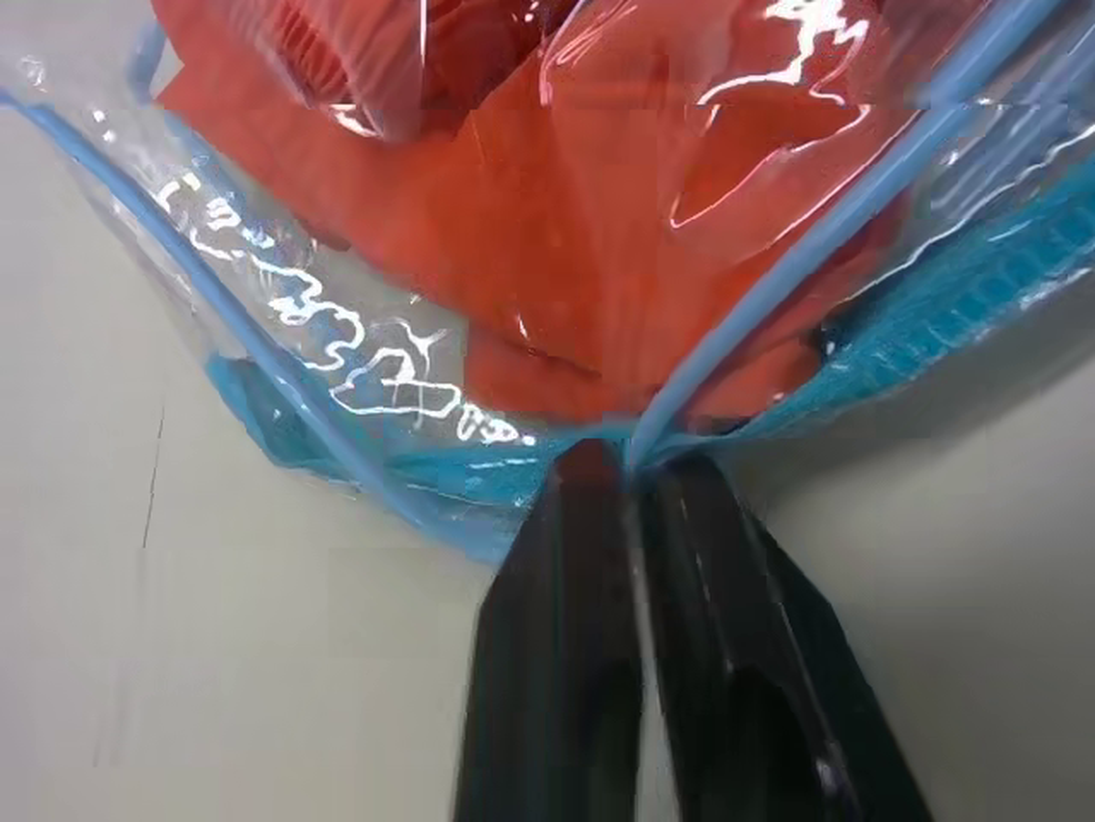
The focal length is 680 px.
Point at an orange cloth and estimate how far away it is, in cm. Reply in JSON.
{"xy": [599, 213], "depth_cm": 9.3}
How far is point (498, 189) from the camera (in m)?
0.105
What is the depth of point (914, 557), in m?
0.085
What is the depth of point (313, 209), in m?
0.132
